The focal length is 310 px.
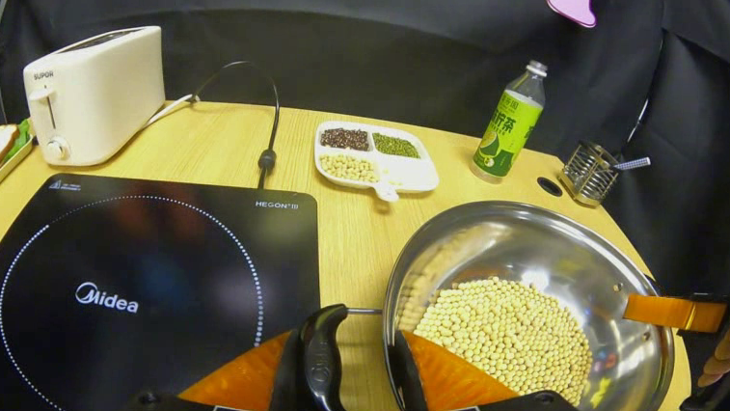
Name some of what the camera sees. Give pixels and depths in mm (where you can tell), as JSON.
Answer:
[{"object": "wide polished steel pot", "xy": [531, 306], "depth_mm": 229}, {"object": "green-labelled plastic bottle", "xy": [511, 124], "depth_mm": 368}, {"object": "white boxy toaster", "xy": [94, 95]}, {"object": "round pale wooden table", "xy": [359, 238], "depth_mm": 276}, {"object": "flat black glass induction cooktop", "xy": [126, 288]}, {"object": "wire-mesh metal holder", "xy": [590, 171]}]

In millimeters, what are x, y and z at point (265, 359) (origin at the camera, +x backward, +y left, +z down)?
(-107, 40, 72)

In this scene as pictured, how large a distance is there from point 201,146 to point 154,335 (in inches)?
11.61

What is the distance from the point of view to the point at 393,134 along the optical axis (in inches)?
17.20

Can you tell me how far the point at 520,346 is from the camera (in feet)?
0.628

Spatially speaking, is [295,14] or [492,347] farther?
[295,14]

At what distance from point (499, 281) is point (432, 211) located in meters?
0.122

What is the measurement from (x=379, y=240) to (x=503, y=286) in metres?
0.123

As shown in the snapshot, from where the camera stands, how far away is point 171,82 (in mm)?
468

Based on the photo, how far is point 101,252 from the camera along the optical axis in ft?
0.472

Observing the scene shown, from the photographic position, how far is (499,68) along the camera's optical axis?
21.93 inches

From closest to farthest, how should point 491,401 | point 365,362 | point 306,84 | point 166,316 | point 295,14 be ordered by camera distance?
point 491,401 < point 166,316 < point 365,362 < point 295,14 < point 306,84

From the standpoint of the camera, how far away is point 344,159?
1.158 feet

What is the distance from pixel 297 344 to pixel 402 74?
0.553 m

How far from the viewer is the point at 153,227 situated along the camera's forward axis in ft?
0.581

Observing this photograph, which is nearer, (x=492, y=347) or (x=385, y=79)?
(x=492, y=347)

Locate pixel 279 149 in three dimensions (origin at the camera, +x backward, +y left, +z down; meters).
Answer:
(-0.371, 0.108, -0.081)

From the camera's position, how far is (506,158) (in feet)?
1.316
